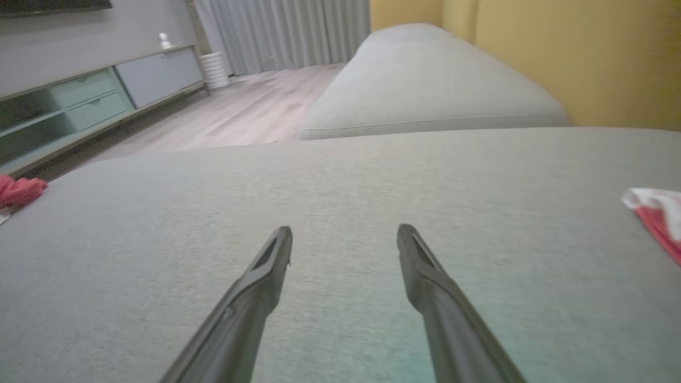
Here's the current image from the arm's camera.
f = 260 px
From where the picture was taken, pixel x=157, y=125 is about 2127 mm away.
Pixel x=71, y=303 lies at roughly 191 mm from the camera.
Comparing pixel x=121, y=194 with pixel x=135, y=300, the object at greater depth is pixel x=121, y=194.
